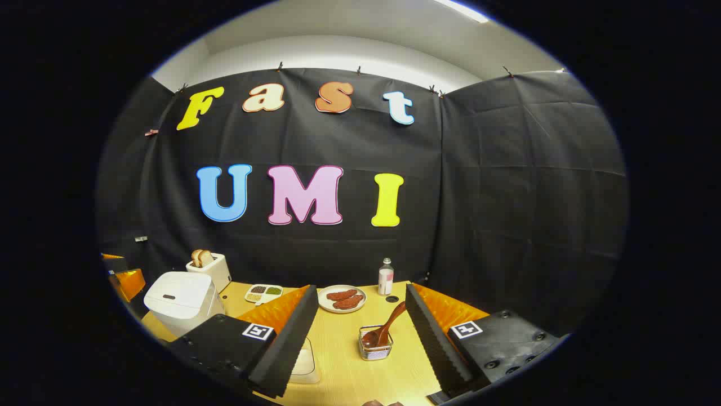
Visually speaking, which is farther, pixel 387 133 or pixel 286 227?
pixel 387 133

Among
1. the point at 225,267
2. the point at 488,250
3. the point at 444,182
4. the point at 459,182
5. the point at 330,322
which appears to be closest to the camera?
the point at 330,322

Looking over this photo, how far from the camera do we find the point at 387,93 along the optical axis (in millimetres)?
971

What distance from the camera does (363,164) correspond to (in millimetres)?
912

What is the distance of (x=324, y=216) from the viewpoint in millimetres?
848

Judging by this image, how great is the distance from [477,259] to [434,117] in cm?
109.7

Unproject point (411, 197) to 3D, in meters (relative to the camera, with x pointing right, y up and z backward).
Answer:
(0.286, 0.071, -1.008)

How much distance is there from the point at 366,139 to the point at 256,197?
663mm

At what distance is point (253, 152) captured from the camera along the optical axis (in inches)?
28.66

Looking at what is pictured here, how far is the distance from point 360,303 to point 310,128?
3.061ft

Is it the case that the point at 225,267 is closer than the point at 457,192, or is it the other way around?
the point at 225,267

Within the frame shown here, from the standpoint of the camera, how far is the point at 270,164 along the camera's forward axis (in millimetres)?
764

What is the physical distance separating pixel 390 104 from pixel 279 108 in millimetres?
672

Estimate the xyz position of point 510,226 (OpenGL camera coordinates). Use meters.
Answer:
(0.679, -0.098, -0.616)

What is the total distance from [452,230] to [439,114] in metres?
0.924

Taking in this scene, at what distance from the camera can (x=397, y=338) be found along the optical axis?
1.353ft

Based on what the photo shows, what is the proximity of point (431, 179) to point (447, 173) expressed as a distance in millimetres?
113

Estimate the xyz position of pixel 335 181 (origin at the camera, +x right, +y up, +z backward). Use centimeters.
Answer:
(-12.3, 14.4, -86.2)

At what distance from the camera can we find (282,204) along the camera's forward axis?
78.1cm

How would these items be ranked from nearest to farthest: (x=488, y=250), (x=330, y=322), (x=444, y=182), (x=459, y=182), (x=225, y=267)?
1. (x=330, y=322)
2. (x=225, y=267)
3. (x=488, y=250)
4. (x=459, y=182)
5. (x=444, y=182)

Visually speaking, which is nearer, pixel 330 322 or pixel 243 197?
pixel 330 322

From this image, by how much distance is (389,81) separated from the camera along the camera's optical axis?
39.03 inches

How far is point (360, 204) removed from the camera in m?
0.912
